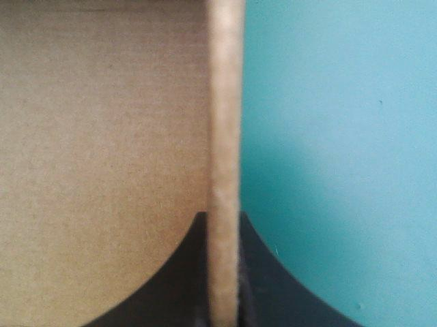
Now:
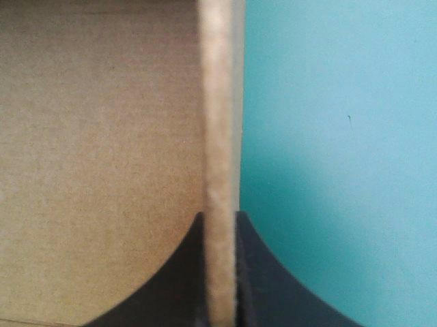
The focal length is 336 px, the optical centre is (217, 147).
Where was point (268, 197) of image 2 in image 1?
[289, 179]
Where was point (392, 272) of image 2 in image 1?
[417, 263]
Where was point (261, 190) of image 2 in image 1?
[283, 171]
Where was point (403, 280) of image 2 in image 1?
[427, 271]
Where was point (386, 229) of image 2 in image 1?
[413, 218]
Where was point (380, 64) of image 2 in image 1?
[419, 45]
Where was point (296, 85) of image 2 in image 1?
[327, 63]
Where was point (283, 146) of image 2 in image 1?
[308, 127]
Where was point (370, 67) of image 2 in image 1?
[408, 47]
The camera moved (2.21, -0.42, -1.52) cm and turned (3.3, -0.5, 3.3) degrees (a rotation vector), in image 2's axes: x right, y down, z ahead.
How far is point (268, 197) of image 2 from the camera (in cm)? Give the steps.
Same point in image 1: (289, 179)
Lens distortion: small
With the camera's turn undone = (289, 179) rotated by (-3.3, 0.5, -3.3) degrees = (295, 194)
Disparity in x = 295 - 268 = 27 px
Pixels from centre = 295 - 217 = 78 px
Depth = (focal length · move right - pixels from centre · move ahead) / disparity = (336 · 2.21 - 78 · (-1.52)) / 27 = (742.56 - (-118.56)) / 27 = 861.12 / 27 = 31.9 cm
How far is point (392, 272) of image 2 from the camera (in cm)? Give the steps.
Same point in image 1: (417, 263)
Lens distortion: small
With the camera's turn undone = (417, 263) rotated by (-3.3, 0.5, -3.3) degrees = (432, 274)
Disparity in x = 432 - 392 = 40 px
Pixels from centre = 432 - 217 = 215 px
Depth = (focal length · move right - pixels from centre · move ahead) / disparity = (336 · 2.21 - 215 · (-1.52)) / 40 = (742.56 - (-326.8)) / 40 = 1069.36 / 40 = 26.7 cm
